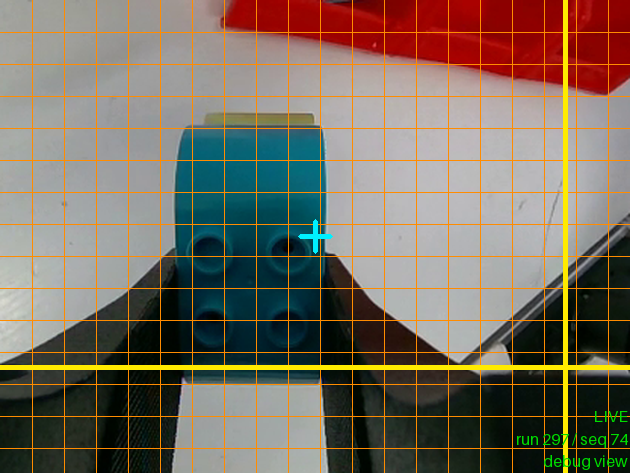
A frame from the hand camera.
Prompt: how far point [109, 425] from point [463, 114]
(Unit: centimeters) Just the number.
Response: 43.6

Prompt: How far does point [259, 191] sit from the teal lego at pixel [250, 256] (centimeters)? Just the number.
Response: 1.4

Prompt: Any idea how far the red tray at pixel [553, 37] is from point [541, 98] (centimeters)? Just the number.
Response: 10.6

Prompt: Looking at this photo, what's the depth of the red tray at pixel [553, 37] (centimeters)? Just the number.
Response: 41.3

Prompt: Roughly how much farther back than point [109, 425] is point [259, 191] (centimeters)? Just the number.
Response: 4.6

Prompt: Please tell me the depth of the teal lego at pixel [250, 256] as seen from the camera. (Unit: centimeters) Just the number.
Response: 12.2

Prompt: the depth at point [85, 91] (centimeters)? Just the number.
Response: 31.2

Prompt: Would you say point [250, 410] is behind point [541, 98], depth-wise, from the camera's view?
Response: no

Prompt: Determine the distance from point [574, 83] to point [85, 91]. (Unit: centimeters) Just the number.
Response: 38.3

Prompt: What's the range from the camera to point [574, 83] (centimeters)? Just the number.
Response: 48.6

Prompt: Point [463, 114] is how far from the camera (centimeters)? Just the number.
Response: 46.7

